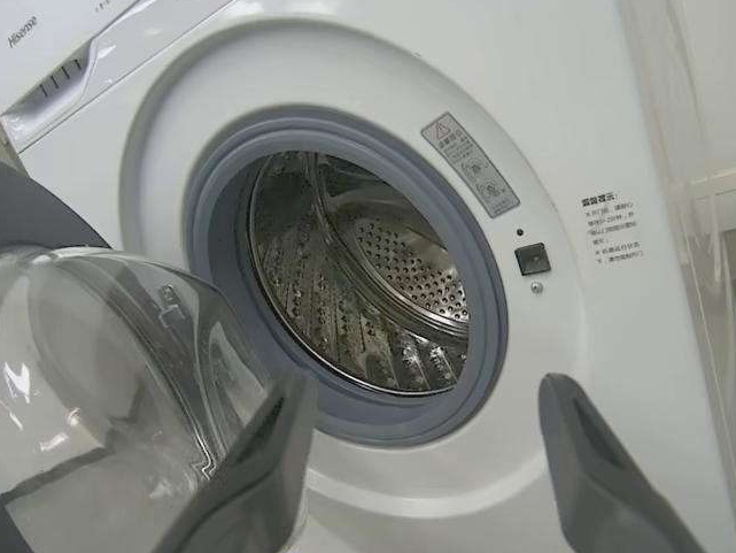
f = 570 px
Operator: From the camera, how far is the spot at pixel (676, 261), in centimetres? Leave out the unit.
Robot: 33.2
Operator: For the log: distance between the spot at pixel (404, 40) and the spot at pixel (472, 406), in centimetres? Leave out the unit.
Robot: 29.7
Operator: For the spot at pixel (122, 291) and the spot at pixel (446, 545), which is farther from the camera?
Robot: spot at pixel (446, 545)
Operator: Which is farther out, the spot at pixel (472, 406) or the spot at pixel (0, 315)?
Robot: spot at pixel (472, 406)
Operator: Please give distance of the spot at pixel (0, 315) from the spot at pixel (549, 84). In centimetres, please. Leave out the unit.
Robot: 31.7
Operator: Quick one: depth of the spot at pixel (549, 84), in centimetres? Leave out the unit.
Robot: 32.2
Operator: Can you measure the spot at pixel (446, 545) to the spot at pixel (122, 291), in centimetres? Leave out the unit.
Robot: 39.9
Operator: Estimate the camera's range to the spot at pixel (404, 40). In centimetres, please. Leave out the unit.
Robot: 35.2
